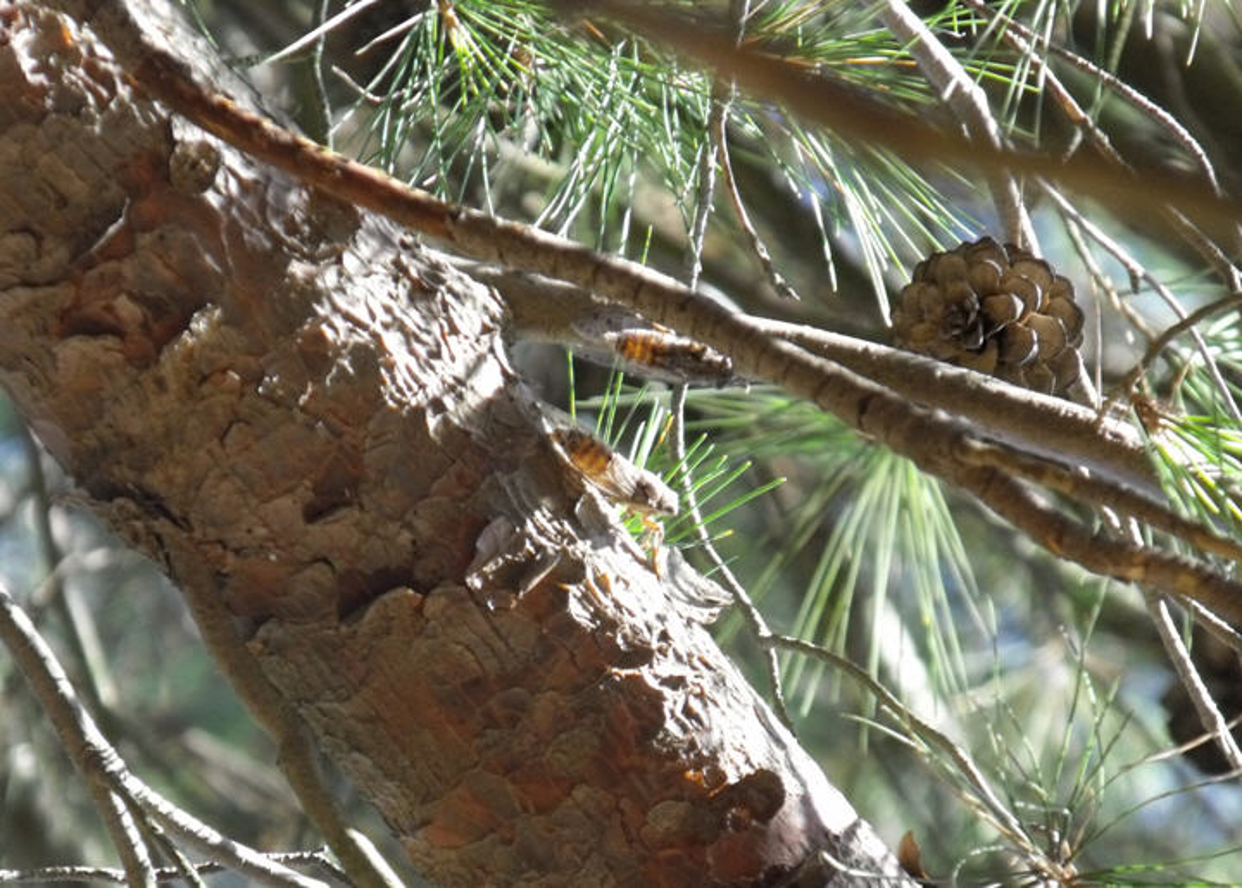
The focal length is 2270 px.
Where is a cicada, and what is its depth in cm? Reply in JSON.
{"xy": [620, 480], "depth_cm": 55.1}
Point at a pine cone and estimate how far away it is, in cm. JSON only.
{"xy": [994, 316], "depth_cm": 62.2}
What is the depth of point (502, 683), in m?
0.526
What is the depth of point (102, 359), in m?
0.519
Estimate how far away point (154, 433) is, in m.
0.523
